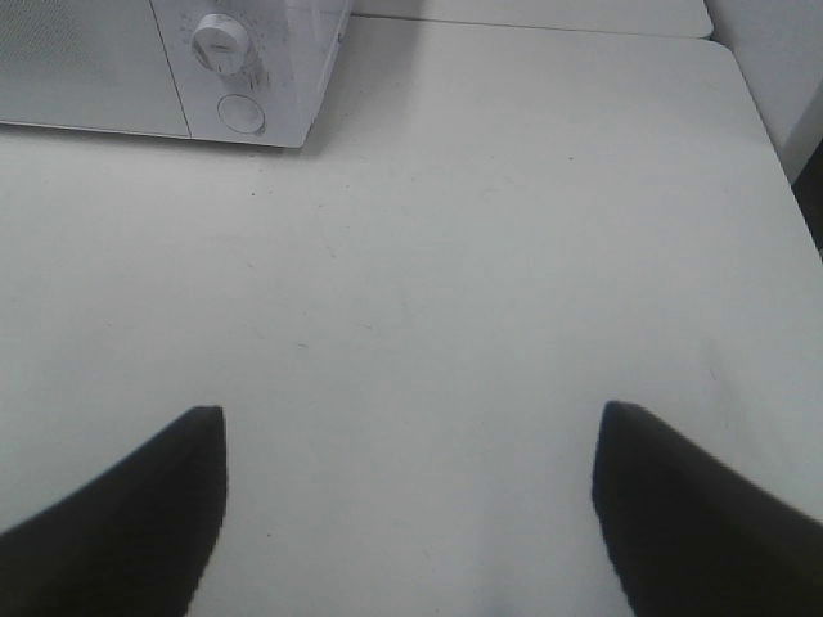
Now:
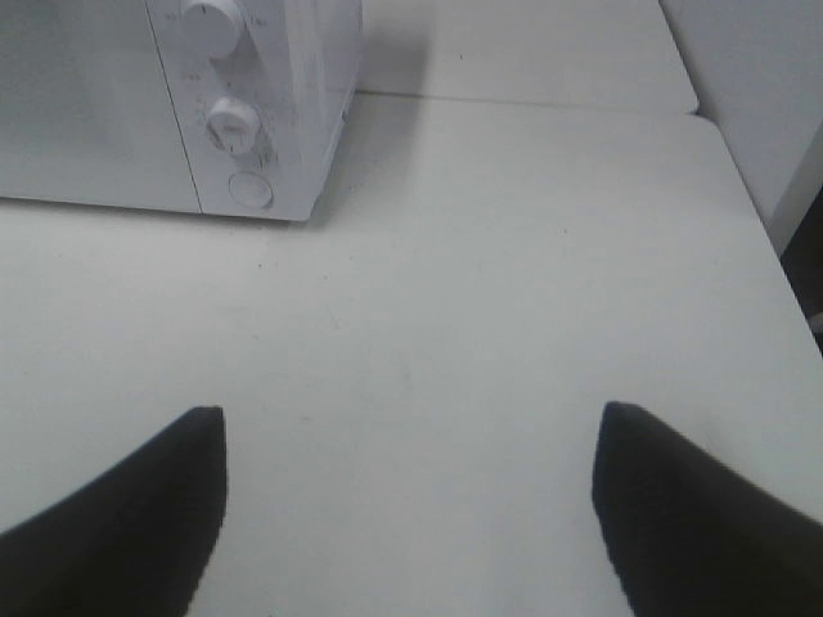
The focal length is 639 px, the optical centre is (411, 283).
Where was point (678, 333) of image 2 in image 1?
[683, 265]
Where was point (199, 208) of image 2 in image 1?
[189, 134]
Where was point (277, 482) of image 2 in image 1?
[272, 411]
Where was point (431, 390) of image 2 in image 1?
[429, 321]
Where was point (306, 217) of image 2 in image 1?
[301, 144]
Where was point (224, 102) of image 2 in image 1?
[211, 17]
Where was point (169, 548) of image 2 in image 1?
on the gripper
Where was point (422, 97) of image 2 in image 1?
[422, 20]
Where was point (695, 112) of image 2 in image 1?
[709, 37]
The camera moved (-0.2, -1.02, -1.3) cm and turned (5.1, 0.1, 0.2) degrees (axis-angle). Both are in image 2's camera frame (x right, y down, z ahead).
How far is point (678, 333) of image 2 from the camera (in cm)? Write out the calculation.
In image 1: (683, 265)
Lens distortion: small
With the camera's turn undone = (683, 265) rotated by (-5.1, -0.1, -0.2) degrees = (682, 321)
Parallax in y = 321 - 333 = -12 px
Pixels from centre = 321 - 283 = 38 px
Depth = (focal length × move down - pixels from centre × move ahead) / parallax = (639 × (-1.02) - 38 × (-1.3)) / (-12) = (-651.78 - (-49.4)) / (-12) = -602.38 / (-12) = 50.2 cm
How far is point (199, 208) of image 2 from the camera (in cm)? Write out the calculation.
In image 1: (189, 134)
Lens distortion: small
With the camera's turn undone = (189, 134) rotated by (-5.1, -0.1, -0.2) degrees = (191, 194)
Parallax in y = 194 - 208 = -14 px
Pixels from centre = 194 - 283 = -89 px
Depth = (focal length × move down - pixels from centre × move ahead) / parallax = (639 × (-1.02) - (-89) × (-1.3)) / (-14) = (-651.78 - 115.7) / (-14) = -767.48 / (-14) = 54.8 cm
